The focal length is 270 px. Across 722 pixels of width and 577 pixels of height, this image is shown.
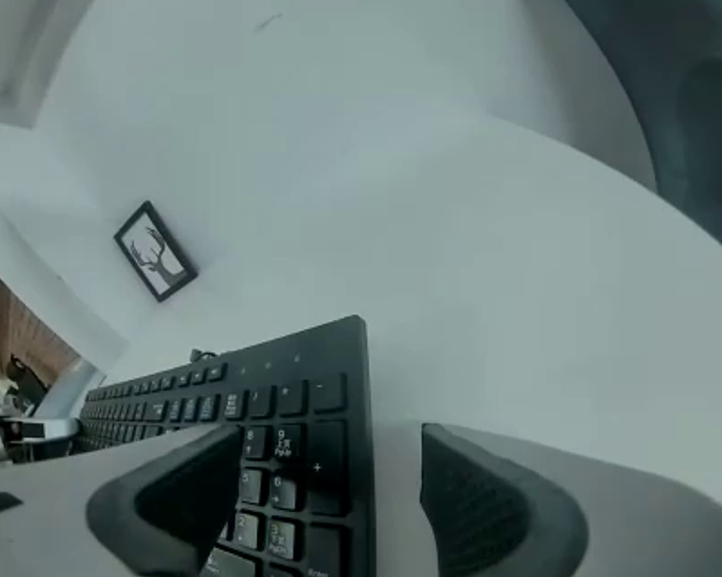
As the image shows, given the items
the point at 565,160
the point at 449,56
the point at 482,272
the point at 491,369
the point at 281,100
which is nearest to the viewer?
the point at 491,369

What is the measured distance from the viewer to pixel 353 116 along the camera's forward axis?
1.252 ft

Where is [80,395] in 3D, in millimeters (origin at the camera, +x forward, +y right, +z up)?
(603, -928, -363)

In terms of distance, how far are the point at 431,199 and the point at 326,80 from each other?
0.839 feet

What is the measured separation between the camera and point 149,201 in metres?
0.471

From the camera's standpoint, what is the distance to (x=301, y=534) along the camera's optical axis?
0.288 feet

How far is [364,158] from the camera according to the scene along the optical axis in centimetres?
42.3

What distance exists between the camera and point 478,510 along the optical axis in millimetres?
64

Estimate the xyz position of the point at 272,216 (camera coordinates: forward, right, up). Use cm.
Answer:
(49.2, -16.6, 13.9)

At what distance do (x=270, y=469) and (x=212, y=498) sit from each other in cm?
3.1

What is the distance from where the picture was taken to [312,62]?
13.01 inches

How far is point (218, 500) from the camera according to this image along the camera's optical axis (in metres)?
0.077

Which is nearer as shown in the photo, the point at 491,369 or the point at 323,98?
the point at 491,369

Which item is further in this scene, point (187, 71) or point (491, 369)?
point (187, 71)

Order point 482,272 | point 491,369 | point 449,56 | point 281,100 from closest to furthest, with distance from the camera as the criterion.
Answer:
point 491,369
point 482,272
point 449,56
point 281,100

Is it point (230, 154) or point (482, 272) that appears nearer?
point (482, 272)

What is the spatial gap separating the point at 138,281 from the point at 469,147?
0.746 meters

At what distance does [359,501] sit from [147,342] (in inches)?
20.97

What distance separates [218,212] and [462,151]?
446 millimetres

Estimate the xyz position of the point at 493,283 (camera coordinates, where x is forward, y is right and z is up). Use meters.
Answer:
(0.174, 0.087, 0.004)

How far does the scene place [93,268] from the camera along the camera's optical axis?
1.476 feet

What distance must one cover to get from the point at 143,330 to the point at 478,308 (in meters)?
0.651

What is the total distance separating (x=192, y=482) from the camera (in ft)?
0.215
